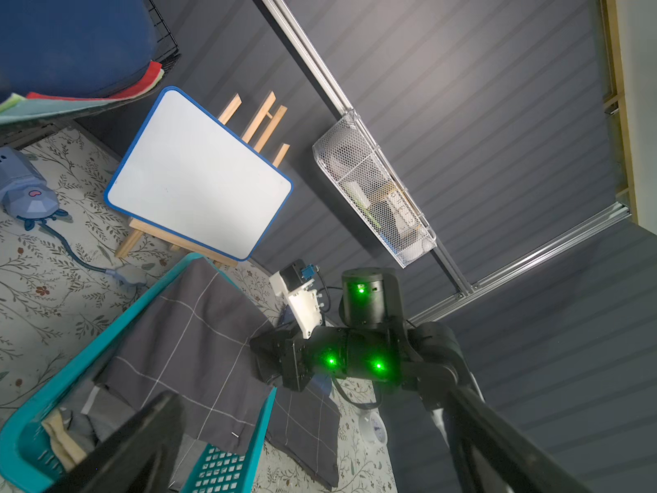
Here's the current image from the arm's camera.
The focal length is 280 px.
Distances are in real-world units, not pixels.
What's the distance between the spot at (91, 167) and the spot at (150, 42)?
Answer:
approx. 45.5 cm
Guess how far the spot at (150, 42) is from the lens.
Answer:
approx. 22.4 cm
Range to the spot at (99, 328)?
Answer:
approx. 39.5 cm
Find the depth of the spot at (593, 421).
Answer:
approx. 69.4 cm
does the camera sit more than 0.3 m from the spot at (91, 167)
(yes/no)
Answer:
yes
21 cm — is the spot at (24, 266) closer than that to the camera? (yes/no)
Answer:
no
